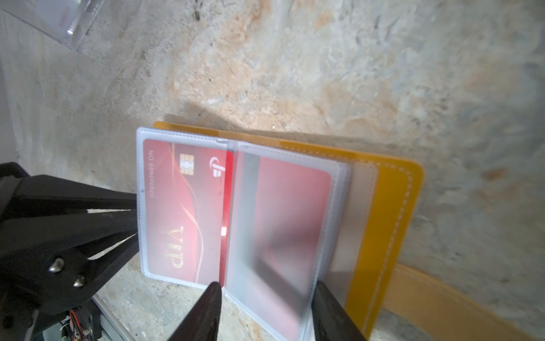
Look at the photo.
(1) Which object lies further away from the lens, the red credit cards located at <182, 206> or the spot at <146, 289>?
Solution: The spot at <146, 289> is more distant.
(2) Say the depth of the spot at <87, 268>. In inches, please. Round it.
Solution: Roughly 5 in from the viewpoint.
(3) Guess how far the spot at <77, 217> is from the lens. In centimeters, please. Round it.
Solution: The camera is 11 cm from the spot at <77, 217>.
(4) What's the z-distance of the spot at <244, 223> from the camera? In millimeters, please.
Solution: About 107 mm from the camera.
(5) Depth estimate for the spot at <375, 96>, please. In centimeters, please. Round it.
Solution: Maybe 8 cm.
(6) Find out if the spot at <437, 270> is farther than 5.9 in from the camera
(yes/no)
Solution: No
